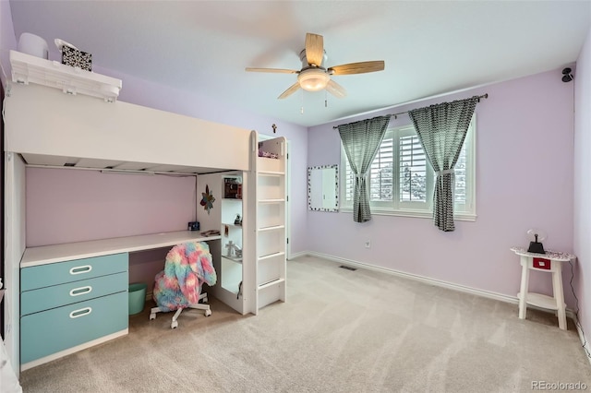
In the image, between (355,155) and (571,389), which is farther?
(355,155)

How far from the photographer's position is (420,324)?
2.35 meters

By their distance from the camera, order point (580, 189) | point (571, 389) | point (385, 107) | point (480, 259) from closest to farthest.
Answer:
1. point (571, 389)
2. point (580, 189)
3. point (480, 259)
4. point (385, 107)

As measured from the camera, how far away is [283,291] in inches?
110

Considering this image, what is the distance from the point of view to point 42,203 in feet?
7.38

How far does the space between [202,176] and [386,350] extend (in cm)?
264

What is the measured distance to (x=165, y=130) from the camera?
202cm

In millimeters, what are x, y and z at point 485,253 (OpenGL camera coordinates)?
(2256, -675, -2965)

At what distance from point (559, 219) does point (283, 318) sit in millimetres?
2961

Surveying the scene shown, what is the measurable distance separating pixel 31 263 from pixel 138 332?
97cm

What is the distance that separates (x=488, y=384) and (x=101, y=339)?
282 centimetres

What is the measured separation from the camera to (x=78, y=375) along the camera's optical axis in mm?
1661

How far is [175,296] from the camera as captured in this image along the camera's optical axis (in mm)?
2330

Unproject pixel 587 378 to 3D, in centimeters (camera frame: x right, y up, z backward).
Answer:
(193, -120, -165)

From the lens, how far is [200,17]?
183 cm

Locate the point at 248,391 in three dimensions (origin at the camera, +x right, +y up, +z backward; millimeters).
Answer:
(-288, -1206, -1539)

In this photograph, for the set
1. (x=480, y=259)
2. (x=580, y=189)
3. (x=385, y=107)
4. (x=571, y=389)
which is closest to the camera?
(x=571, y=389)

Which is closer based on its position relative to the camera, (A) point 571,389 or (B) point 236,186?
(A) point 571,389

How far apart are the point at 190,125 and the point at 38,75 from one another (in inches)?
36.4

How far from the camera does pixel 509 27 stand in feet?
6.21

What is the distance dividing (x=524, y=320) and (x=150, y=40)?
14.0ft

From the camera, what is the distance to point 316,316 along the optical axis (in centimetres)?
247

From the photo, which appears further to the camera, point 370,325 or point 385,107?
point 385,107
